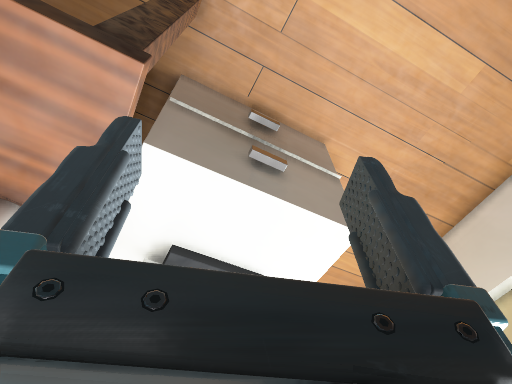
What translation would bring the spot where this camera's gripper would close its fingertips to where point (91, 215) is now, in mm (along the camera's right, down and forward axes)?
(-41, 19, -63)

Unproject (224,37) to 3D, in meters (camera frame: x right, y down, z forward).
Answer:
(-0.095, -0.464, 1.008)

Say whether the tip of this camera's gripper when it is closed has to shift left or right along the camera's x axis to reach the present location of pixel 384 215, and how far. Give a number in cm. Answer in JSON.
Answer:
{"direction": "right", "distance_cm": 4.8}

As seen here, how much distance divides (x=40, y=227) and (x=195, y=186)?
2.178 ft

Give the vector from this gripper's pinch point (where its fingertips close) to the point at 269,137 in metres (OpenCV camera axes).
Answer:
(0.044, -0.152, 0.861)

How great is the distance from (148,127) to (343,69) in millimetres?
682

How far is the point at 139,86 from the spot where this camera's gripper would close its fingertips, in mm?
242

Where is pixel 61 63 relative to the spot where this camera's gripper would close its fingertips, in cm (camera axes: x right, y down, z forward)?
(-18.1, -10.9, 16.5)

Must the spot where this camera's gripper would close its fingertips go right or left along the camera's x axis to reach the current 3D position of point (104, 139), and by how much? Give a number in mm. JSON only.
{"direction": "left", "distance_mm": 51}

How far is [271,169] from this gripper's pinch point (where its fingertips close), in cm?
70.6

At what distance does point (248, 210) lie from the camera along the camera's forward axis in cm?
78.0

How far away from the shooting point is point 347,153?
124.5 centimetres

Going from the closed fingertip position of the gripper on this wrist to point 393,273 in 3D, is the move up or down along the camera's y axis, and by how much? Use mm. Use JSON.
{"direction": "down", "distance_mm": 39}

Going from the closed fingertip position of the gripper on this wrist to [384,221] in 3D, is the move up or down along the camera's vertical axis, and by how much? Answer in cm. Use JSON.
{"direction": "down", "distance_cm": 2.2}

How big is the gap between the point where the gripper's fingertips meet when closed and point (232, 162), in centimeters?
63.9

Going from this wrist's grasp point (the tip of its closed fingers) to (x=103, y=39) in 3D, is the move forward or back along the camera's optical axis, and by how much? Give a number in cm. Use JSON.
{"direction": "forward", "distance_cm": 16.4}

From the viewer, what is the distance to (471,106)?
1.15m

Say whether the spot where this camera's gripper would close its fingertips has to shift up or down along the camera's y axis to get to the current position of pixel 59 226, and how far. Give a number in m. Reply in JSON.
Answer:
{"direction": "down", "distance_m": 0.021}

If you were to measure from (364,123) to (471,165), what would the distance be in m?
0.48

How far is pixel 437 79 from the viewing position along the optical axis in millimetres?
1094
